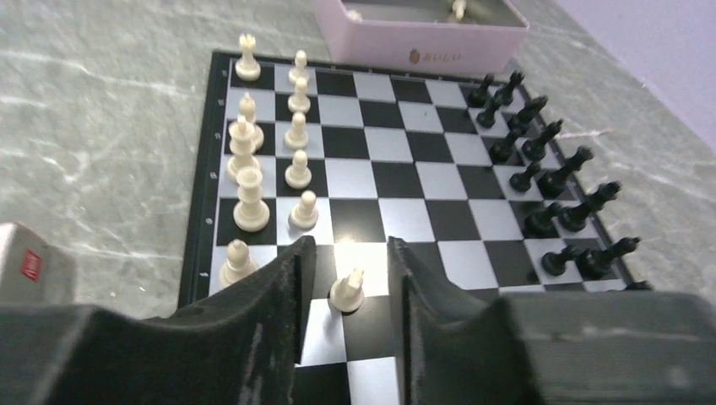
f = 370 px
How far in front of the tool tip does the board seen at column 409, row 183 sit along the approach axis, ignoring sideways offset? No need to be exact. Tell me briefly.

9 cm or so.

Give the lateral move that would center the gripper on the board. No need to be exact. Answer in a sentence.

My estimate is 4 cm right.

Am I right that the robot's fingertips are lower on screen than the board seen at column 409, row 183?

Yes.

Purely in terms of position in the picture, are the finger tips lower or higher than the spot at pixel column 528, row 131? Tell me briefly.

The finger tips are lower in the picture.

